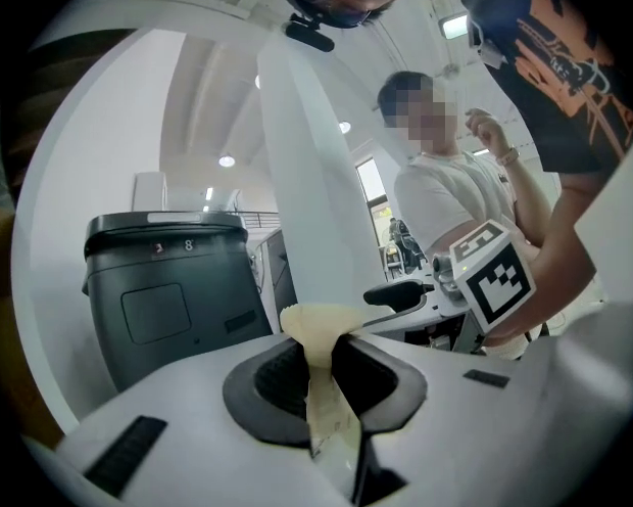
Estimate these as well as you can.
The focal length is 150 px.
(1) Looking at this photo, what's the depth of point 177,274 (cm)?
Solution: 32 centimeters.
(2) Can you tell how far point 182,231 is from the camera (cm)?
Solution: 33 centimeters.
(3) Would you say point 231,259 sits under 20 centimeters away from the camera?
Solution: No.
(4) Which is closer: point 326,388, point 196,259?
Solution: Point 326,388.
